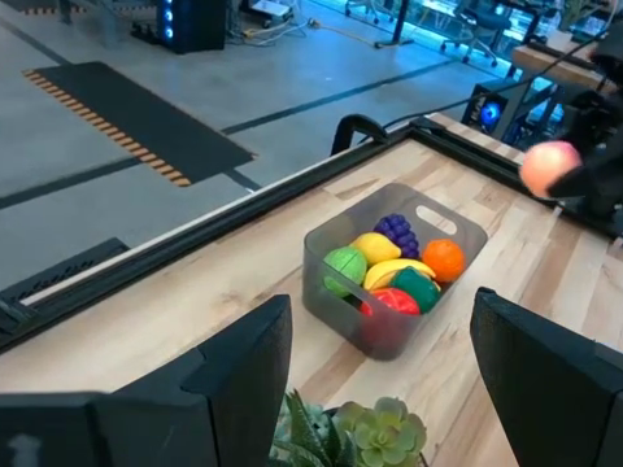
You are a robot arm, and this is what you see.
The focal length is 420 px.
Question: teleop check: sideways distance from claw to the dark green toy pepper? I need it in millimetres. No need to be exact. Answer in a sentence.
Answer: I'd say 65 mm right.

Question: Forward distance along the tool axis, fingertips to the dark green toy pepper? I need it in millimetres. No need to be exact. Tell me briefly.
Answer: Approximately 308 mm.

